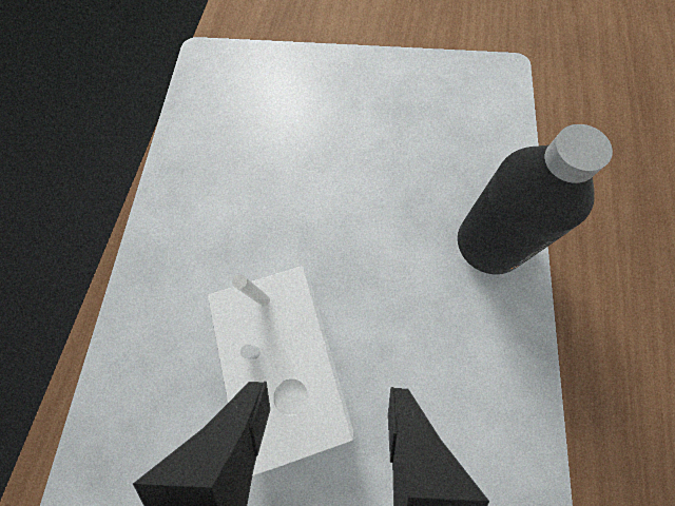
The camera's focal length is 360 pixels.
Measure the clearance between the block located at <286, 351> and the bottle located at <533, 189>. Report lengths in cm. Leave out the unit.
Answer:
14.0
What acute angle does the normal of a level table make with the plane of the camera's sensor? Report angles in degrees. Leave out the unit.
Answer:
71
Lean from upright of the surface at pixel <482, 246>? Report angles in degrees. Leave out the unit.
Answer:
0
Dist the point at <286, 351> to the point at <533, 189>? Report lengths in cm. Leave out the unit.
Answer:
20.1
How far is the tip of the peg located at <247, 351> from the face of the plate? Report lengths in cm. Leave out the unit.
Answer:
1.7
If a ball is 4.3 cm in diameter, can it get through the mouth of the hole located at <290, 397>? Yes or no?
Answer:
no
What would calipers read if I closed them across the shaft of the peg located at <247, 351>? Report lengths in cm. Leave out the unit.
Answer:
1.0
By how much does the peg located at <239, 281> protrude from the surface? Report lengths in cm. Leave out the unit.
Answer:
5.9
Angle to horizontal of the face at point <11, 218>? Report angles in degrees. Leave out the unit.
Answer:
90
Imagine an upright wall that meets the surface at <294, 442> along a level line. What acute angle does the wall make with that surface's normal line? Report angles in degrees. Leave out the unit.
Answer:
0
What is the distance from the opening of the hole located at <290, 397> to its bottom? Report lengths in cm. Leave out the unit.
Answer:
0.5
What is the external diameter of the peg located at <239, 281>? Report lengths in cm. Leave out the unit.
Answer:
0.9
